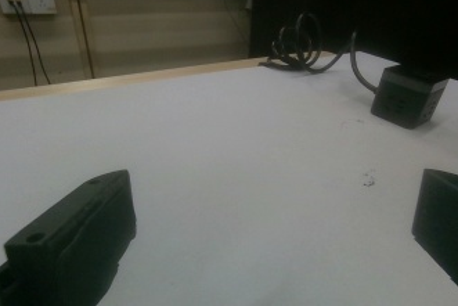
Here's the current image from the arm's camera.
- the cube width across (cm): 7.2
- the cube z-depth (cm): 34.0
